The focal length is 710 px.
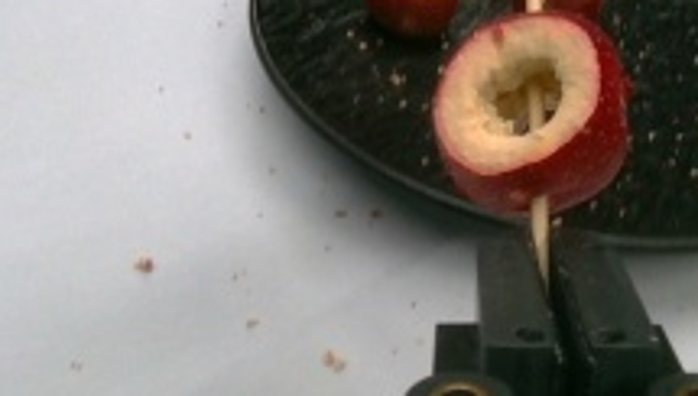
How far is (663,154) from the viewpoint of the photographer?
0.629 ft

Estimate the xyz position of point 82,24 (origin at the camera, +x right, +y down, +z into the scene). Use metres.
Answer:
(-0.086, -0.057, 0.256)

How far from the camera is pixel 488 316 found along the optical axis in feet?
0.257

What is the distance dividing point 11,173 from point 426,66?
0.394 feet

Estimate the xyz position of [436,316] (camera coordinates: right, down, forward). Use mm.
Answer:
(22, 29, 170)

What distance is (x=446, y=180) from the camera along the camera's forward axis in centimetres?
17.2

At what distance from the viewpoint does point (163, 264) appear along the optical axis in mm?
184

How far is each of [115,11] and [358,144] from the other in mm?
126

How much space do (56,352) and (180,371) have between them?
0.028 meters

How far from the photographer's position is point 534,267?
8.6 cm

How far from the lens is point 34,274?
0.600 ft

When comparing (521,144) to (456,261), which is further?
(456,261)

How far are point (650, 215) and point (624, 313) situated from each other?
0.333 feet

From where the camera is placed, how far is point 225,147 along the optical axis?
0.212 meters

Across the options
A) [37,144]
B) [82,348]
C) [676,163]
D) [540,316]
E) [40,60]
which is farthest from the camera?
[40,60]

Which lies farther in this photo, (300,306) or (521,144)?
(300,306)

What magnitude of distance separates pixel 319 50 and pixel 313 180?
0.130ft

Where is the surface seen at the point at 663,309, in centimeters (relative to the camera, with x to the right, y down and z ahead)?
(8.0, 2.8, 16.8)

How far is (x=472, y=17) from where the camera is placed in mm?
243

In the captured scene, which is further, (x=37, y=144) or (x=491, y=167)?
(x=37, y=144)

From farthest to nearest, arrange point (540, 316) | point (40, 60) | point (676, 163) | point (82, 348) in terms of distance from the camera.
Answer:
1. point (40, 60)
2. point (676, 163)
3. point (82, 348)
4. point (540, 316)

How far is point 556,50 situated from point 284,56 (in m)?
0.129

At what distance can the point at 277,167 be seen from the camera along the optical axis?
0.677 ft
